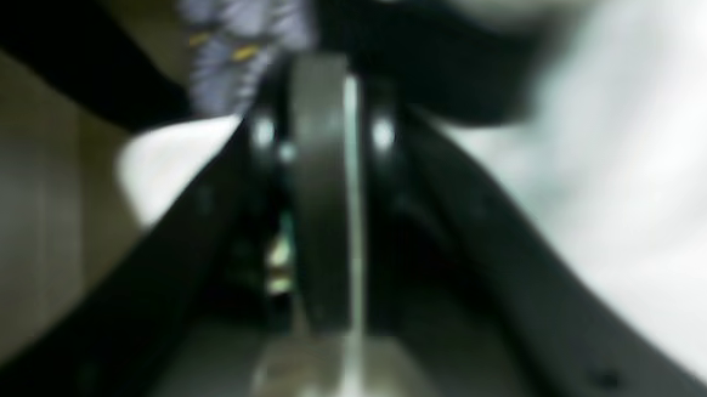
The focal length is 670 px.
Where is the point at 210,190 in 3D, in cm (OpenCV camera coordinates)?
(-1.8, -0.1, 8.5)

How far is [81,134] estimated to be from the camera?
1.634 metres

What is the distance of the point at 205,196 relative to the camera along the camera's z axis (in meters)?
0.084

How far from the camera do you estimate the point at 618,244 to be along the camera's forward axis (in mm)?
133

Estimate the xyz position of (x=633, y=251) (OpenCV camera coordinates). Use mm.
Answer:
(54, 10, 131)

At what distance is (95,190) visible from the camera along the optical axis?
1555 mm

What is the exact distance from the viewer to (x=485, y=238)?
0.076 m

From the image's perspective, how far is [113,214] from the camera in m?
1.499

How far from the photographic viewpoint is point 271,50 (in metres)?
0.201

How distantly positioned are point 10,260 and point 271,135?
4.845 feet

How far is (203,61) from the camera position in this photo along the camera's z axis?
0.219 meters

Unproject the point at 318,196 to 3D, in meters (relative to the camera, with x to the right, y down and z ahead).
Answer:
(-0.005, 0.000, 0.095)

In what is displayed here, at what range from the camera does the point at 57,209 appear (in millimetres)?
1512

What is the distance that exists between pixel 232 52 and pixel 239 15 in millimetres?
13

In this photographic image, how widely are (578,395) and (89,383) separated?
0.135ft
